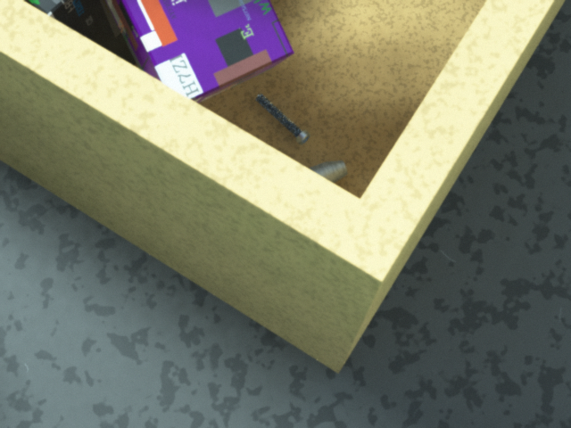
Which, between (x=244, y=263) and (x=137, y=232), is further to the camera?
(x=137, y=232)

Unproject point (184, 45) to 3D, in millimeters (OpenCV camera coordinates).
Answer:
(-31, -51, 255)

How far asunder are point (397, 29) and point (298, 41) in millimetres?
44

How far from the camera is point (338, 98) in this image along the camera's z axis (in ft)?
1.174

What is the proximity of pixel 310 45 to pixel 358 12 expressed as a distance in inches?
1.06

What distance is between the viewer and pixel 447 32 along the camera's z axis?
0.366 meters

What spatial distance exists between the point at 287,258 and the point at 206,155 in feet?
0.119

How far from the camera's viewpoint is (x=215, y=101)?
1.174 ft

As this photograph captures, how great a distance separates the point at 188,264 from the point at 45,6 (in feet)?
0.337

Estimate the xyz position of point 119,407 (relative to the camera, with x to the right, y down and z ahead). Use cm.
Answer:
(-6.4, 7.5, 32.4)

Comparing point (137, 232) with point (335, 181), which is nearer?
point (137, 232)

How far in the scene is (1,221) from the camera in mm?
347

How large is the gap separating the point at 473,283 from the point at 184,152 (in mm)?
195

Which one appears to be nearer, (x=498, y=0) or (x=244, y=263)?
(x=498, y=0)

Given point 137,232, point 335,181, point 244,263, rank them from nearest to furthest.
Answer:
point 244,263, point 137,232, point 335,181

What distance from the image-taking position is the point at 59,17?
295 millimetres

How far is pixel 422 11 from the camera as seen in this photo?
369 millimetres

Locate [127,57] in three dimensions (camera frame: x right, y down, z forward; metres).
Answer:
(-0.067, -0.066, 0.353)

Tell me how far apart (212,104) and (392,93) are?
0.077 m

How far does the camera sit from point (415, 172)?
0.171 meters

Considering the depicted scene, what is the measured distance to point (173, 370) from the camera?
32.8cm

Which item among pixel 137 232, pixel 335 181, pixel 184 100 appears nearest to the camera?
pixel 184 100

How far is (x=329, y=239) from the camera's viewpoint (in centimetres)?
16.7
